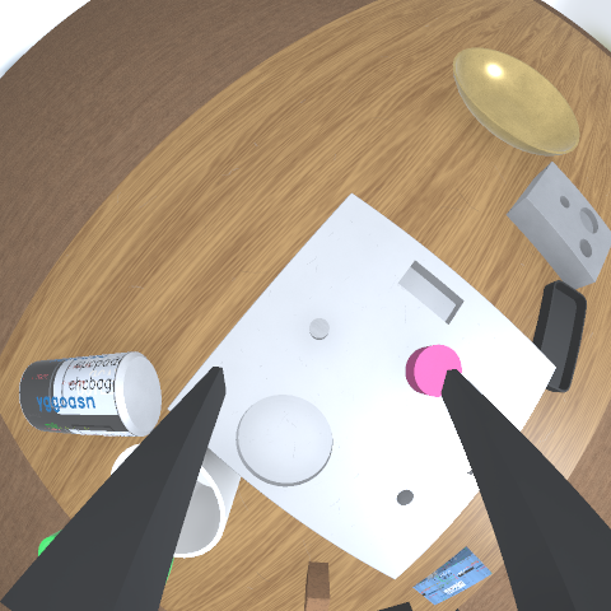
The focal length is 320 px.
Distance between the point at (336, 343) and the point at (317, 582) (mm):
197
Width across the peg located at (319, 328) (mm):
10
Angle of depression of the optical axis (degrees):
79
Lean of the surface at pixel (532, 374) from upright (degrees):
90
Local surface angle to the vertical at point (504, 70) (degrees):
38
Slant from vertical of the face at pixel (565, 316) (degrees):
90
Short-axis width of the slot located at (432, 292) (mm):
18
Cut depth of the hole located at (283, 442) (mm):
6
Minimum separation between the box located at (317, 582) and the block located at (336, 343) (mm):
54
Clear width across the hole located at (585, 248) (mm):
19
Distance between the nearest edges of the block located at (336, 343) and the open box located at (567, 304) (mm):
31
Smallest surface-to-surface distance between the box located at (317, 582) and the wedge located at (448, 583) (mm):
84
